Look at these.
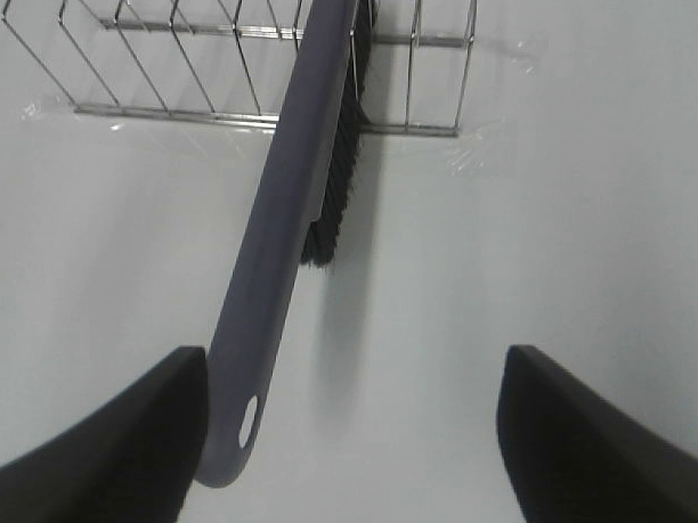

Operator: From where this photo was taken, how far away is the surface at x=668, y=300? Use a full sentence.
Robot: In this image, the depth of the surface at x=668, y=300 is roughly 0.383 m.
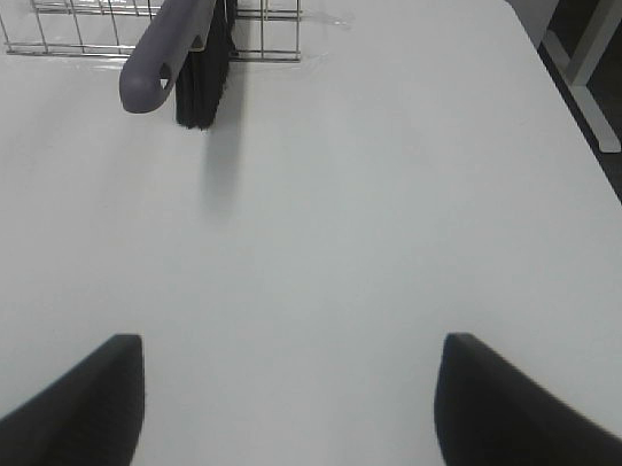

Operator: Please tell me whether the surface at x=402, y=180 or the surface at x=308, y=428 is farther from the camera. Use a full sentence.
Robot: Between the surface at x=402, y=180 and the surface at x=308, y=428, the one lying at greater depth is the surface at x=402, y=180.
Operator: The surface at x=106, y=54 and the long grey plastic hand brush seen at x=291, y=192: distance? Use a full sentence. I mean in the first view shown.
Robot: The surface at x=106, y=54 and the long grey plastic hand brush seen at x=291, y=192 are 0.273 m apart.
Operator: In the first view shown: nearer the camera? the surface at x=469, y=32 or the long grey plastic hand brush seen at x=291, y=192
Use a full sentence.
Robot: Comparing how far the surface at x=469, y=32 and the long grey plastic hand brush seen at x=291, y=192 are from the camera, the nearer is the long grey plastic hand brush seen at x=291, y=192.
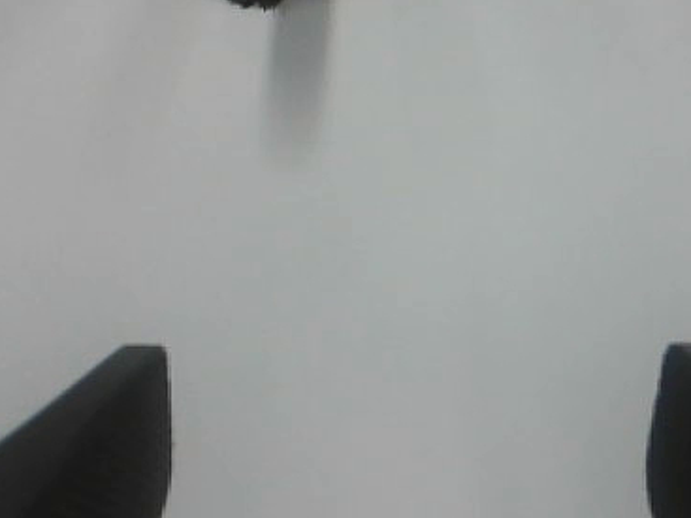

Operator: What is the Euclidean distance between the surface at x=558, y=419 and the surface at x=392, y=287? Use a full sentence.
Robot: Measured point to point, the surface at x=558, y=419 and the surface at x=392, y=287 are 0.089 m apart.
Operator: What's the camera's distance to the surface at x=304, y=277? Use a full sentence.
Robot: The camera is separated from the surface at x=304, y=277 by 0.415 m.
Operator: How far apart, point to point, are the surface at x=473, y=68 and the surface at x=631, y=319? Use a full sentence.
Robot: The real-world distance between the surface at x=473, y=68 and the surface at x=631, y=319 is approximately 0.165 m.
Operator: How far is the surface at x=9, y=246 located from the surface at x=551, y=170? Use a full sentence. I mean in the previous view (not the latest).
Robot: The actual distance between the surface at x=9, y=246 and the surface at x=551, y=170 is close to 0.449 m.
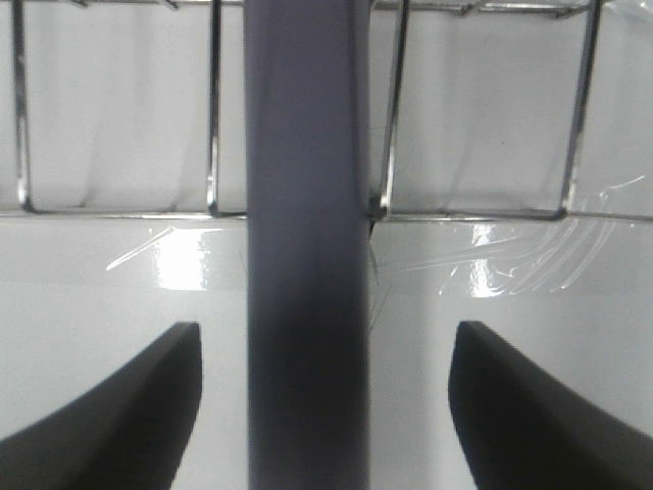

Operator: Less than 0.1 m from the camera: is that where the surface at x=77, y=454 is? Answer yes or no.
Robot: Yes
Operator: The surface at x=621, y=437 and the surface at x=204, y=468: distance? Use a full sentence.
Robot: The surface at x=621, y=437 and the surface at x=204, y=468 sit about 0.200 m from each other.
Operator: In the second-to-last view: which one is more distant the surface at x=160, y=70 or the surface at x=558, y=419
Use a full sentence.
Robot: Comparing the surface at x=558, y=419 and the surface at x=160, y=70, the more distant object is the surface at x=160, y=70.
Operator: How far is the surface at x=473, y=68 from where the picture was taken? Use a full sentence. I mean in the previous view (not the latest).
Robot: Relative to the camera, the surface at x=473, y=68 sits at a depth of 0.490 m.
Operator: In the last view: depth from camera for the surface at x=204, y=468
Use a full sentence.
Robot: The camera sees the surface at x=204, y=468 at a depth of 0.231 m.
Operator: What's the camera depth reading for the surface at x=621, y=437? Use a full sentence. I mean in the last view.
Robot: From the look of it, the surface at x=621, y=437 is 0.074 m from the camera.
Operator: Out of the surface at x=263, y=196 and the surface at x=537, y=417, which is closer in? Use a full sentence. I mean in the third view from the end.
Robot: Of the surface at x=263, y=196 and the surface at x=537, y=417, the lower depth value goes to the surface at x=537, y=417.
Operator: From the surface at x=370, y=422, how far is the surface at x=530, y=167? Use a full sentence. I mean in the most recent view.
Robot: The distance separating the surface at x=370, y=422 and the surface at x=530, y=167 is roughly 0.131 m.
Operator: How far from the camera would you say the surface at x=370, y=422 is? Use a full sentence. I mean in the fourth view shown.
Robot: The estimated depth of the surface at x=370, y=422 from the camera is 0.229 m.
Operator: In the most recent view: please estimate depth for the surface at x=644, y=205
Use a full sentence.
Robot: Looking through the camera, the surface at x=644, y=205 is about 0.219 m away.
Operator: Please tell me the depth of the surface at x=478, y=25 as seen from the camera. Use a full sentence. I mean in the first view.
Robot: The camera is separated from the surface at x=478, y=25 by 0.452 m.
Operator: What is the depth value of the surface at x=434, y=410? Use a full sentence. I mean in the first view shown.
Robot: The image puts the surface at x=434, y=410 at a depth of 0.372 m.
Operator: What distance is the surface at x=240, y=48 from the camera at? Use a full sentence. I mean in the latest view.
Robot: The surface at x=240, y=48 is at a depth of 0.214 m.
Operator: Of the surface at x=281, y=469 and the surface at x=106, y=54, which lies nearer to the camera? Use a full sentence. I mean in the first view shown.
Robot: Comparing the surface at x=281, y=469 with the surface at x=106, y=54, the nearer to the camera is the surface at x=281, y=469.
